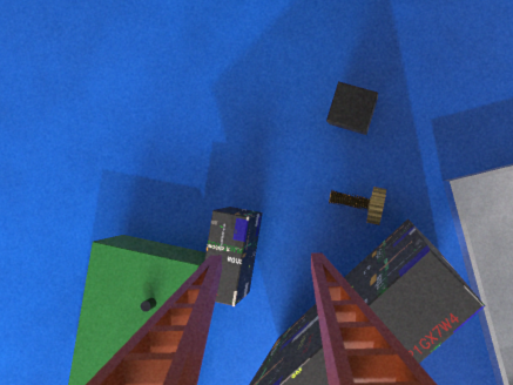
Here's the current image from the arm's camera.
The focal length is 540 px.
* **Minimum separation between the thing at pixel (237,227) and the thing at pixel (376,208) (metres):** 0.047 m
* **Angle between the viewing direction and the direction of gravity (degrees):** 13 degrees
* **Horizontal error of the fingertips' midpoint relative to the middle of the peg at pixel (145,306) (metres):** 0.118 m
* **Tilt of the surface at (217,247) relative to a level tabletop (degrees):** 0 degrees
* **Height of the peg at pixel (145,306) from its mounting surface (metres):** 0.009 m
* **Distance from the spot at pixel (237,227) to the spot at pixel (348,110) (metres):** 0.100 m
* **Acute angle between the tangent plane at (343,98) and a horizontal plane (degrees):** 0 degrees
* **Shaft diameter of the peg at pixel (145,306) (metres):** 0.007 m
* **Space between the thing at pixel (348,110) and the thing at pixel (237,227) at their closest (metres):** 0.076 m
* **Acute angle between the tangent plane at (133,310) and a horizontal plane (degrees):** 0 degrees
